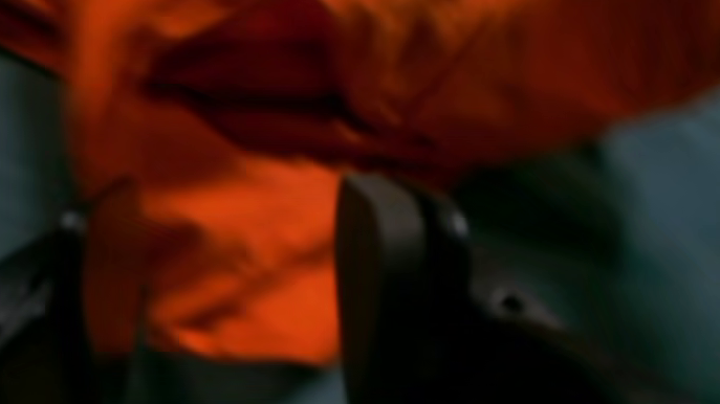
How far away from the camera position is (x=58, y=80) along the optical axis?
0.235m

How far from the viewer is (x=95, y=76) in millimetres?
221

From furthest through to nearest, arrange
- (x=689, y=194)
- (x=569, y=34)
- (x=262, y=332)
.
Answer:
(x=689, y=194) → (x=569, y=34) → (x=262, y=332)

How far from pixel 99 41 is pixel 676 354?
26.9 cm

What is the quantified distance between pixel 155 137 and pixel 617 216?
20.4 cm

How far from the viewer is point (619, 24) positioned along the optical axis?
0.231m

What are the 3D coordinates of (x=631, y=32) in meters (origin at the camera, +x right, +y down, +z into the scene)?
(0.095, -0.059, 0.232)

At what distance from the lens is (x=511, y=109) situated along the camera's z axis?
243mm

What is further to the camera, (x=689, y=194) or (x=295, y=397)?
(x=689, y=194)

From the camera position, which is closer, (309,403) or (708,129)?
(309,403)

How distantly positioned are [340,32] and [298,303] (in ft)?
0.330

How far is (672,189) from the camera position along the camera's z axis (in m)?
0.292

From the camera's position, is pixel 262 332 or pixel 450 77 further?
pixel 450 77

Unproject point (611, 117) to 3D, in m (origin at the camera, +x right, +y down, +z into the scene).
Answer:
(0.095, -0.031, 0.246)

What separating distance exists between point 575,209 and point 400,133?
0.286ft

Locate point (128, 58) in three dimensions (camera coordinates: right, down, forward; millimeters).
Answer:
(-96, -60, 230)

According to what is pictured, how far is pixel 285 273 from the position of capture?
0.666 feet

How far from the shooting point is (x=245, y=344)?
0.601 feet

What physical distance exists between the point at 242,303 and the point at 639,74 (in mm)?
169

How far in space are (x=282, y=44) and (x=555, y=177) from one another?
137 mm

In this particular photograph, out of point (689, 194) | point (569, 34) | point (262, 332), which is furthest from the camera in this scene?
point (689, 194)

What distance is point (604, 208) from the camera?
277 mm

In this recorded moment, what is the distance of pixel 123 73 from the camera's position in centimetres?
22.7
